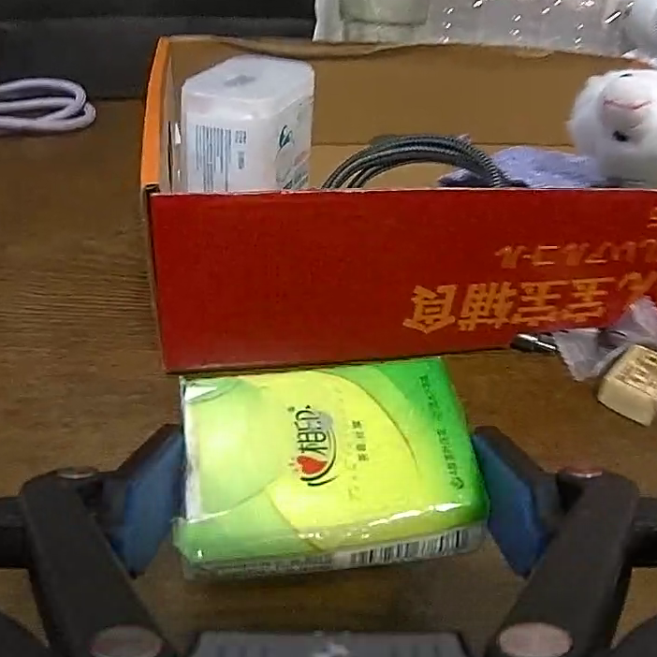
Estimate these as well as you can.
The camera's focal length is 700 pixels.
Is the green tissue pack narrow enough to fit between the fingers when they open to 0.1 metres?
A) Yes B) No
A)
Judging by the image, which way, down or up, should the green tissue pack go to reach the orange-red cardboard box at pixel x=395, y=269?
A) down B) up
B)
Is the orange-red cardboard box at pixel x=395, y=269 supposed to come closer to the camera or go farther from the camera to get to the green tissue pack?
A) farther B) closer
B)
